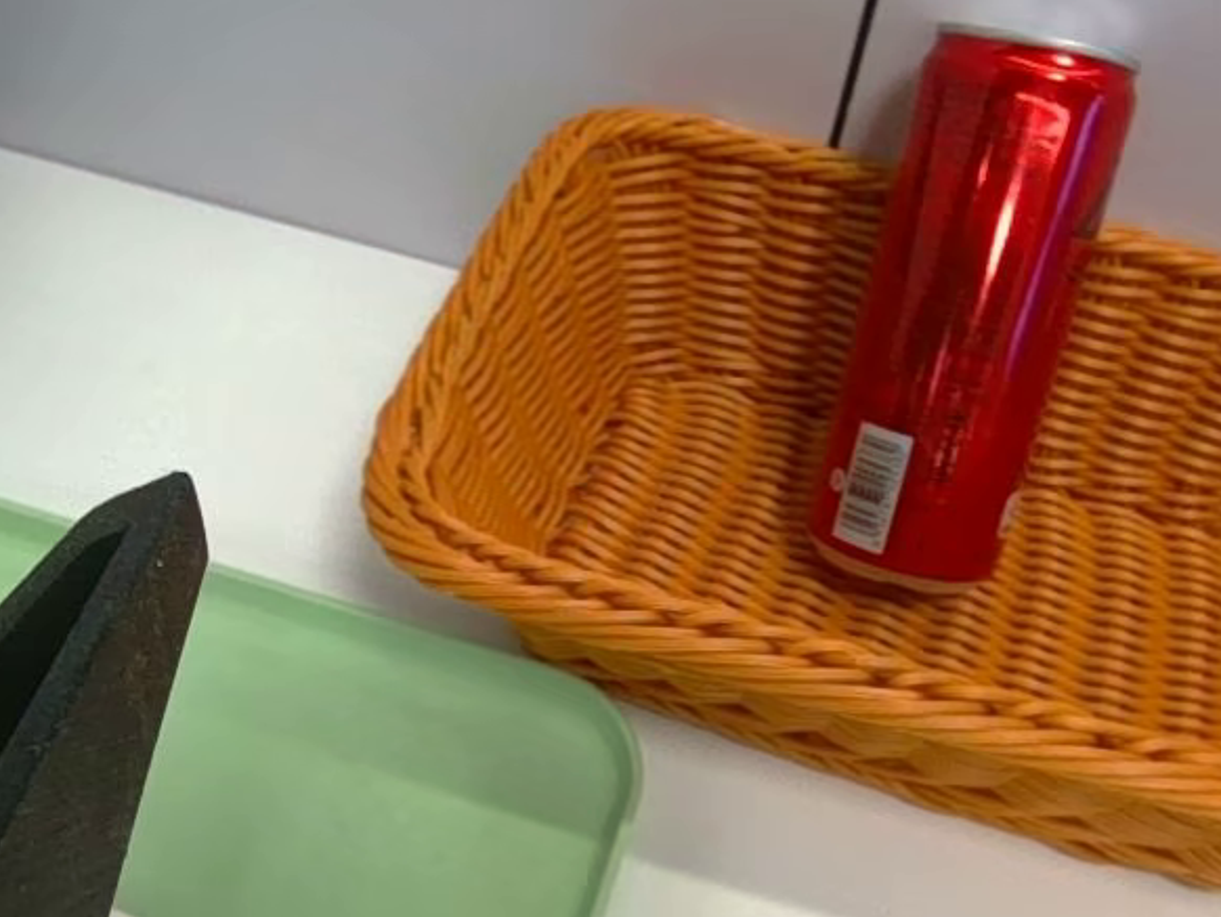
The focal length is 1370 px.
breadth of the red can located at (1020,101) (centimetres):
5.5
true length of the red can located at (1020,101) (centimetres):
14.6
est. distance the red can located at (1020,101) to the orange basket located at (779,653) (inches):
6.2
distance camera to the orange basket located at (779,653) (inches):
12.0
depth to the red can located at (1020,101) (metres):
0.344
